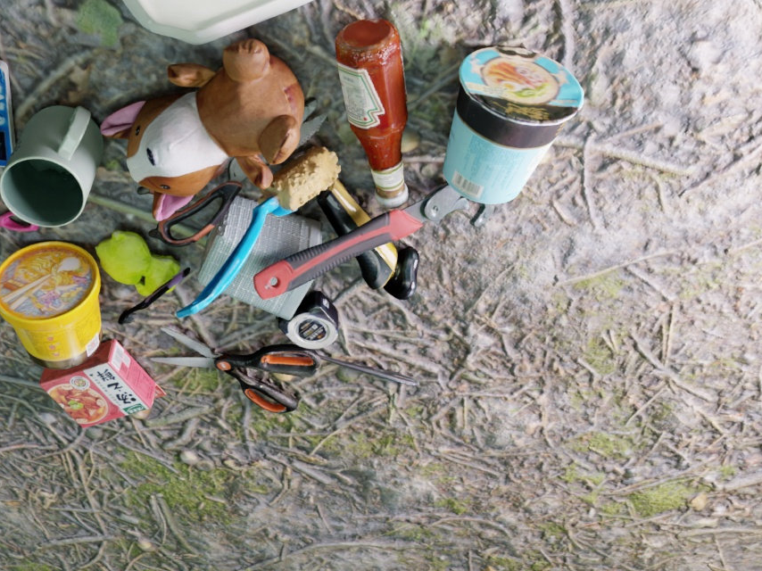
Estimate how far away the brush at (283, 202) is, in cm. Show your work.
Edges: (175, 314), (335, 156)
Actual span parallel to the image plane ~ 21.4 cm
Apparent span = sqrt((335 - 175)**2 + (314 - 156)**2) = 225 px
Focal length ~ 820 px
Depth = focal length * actual span / apparent span = 820 * 21.4 / 225 = 78.0 cm
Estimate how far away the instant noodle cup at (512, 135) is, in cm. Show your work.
Edges: (505, 47), (505, 203)
Actual span parallel to the image plane ~ 14.7 cm
Apparent span = 203 - 47 = 156 px
Depth = focal length * actual span / apparent span = 820 * 14.7 / 156 = 77.3 cm
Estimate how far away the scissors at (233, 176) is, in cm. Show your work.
Edges: (166, 244), (322, 112)
Actual span parallel to the image plane ~ 20.9 cm
Apparent span = sqrt((322 - 166)**2 + (244 - 112)**2) = 204 px
Depth = focal length * actual span / apparent span = 820 * 20.9 / 204 = 84.0 cm
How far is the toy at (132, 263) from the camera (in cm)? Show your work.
Edges: (101, 241), (164, 283)
Actual span parallel to the image plane ~ 8.8 cm
Apparent span = sqrt((164 - 101)**2 + (283 - 241)**2) = 76 px
Depth = focal length * actual span / apparent span = 820 * 8.8 / 76 = 94.9 cm
